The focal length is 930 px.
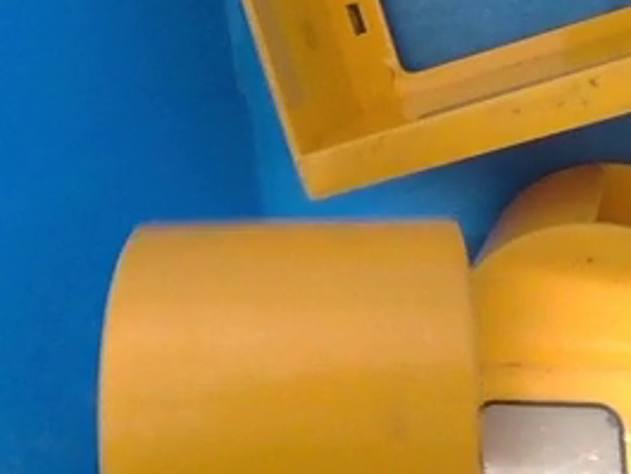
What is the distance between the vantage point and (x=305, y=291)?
8.1cm

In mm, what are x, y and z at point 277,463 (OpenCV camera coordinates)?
(-3, 19, 79)

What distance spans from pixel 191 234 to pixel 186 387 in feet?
0.051

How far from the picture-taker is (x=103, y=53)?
12.9cm

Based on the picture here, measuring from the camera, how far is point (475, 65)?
0.142m

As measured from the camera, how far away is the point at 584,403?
119 mm

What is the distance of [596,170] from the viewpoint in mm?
138

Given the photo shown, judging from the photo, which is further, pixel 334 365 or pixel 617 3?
pixel 617 3

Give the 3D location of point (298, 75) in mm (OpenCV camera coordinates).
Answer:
(-3, -24, 137)

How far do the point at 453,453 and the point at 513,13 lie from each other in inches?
3.26

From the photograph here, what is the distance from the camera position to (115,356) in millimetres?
79

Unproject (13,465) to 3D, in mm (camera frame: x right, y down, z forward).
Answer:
(-36, 27, 113)

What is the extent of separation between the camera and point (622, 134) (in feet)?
0.463

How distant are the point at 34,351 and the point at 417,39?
2.95 inches

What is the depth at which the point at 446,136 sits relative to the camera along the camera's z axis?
12.0 cm

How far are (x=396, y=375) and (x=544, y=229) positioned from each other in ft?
0.146

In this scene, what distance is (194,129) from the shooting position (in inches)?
5.88

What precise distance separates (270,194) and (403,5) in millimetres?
41
